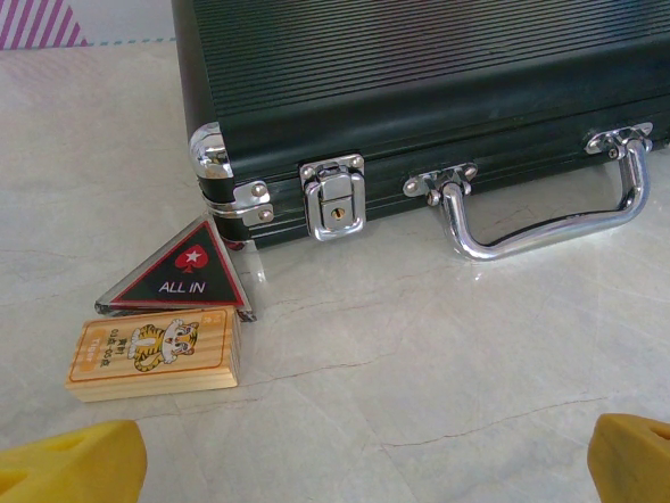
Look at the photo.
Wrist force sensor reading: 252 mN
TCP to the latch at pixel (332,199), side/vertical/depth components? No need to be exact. The latch at pixel (332,199) is 0.01m left, 0.02m up and 0.12m forward.
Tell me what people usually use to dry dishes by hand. People usually dry dishes by hand with a dish towel.
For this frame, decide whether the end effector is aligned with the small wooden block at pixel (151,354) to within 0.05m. Nope
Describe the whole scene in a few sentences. A black case with a silver latch and handle lies on a pale, marble-like surface. Beside its left corner are a clear-edged triangular piece reading "ALL IN" and a wooden block with a cartoon tiger on it. Yellow gripper fingers show at the bottom corners.
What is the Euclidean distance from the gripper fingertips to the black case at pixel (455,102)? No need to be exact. approx 0.14m
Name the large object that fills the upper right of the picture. A black case
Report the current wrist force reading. The wrist force sensor reads 252 mN.
